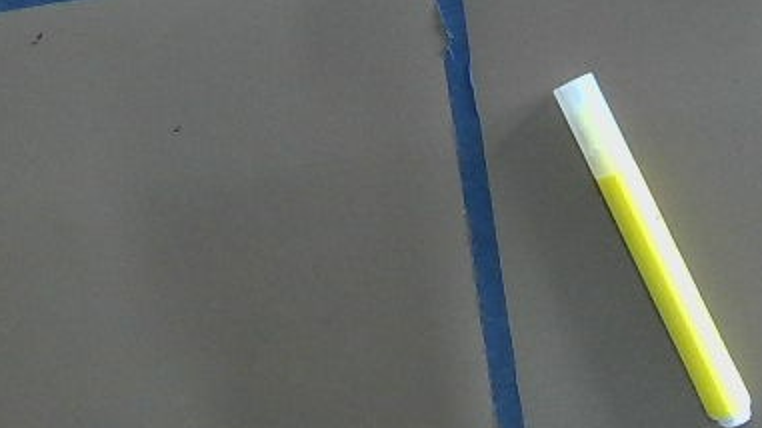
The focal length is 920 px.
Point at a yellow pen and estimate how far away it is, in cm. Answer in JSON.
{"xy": [655, 249], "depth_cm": 32.5}
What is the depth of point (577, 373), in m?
0.34
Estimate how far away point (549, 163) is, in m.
0.34
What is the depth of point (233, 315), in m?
0.35
